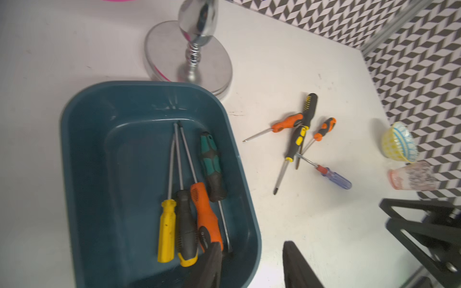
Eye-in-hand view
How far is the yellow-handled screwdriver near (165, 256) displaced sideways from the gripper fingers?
left 9.2 cm
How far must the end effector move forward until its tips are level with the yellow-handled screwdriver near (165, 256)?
roughly 5.6 cm
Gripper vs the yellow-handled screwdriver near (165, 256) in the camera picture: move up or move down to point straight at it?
down
